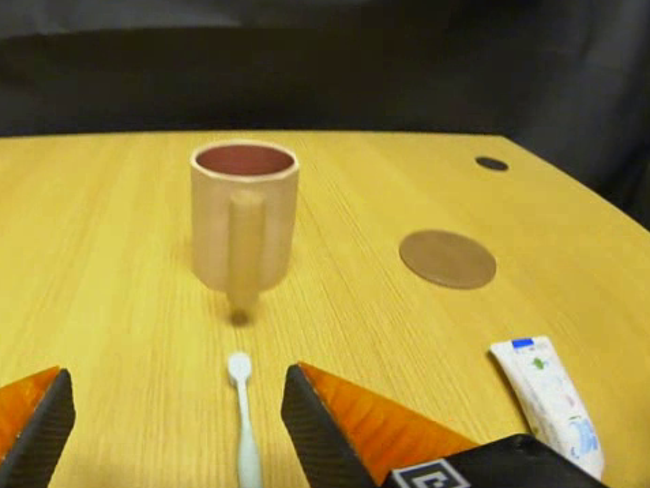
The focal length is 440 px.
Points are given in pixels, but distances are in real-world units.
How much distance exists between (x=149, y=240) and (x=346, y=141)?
0.39m

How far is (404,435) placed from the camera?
11.3 centimetres

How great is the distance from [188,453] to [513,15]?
32.22 inches

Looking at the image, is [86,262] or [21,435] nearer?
[21,435]

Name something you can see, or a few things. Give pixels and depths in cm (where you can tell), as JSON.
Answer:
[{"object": "toothbrush", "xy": [250, 479], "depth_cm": 18.3}, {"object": "cup", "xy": [243, 216], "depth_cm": 24.7}, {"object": "toothpaste", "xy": [547, 386]}, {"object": "coaster", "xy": [447, 258], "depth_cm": 39.1}]

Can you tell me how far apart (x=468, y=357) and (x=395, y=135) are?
501mm

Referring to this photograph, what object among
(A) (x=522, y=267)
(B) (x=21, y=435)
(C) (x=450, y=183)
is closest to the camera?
(B) (x=21, y=435)

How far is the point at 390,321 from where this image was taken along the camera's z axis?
0.31 metres

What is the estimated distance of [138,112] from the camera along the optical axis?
0.58 metres

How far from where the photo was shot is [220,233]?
0.28 metres

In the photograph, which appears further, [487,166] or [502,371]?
[487,166]

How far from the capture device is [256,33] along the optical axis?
0.56m

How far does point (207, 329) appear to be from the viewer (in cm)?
27.5

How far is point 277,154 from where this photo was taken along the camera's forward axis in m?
0.31

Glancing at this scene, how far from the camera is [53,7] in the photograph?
0.45m

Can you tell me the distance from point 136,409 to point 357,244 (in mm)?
248

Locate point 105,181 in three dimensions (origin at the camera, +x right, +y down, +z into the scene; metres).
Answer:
(-0.247, -0.079, 0.444)

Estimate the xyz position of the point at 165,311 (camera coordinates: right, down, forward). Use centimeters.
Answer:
(-10.7, 5.5, 28.3)
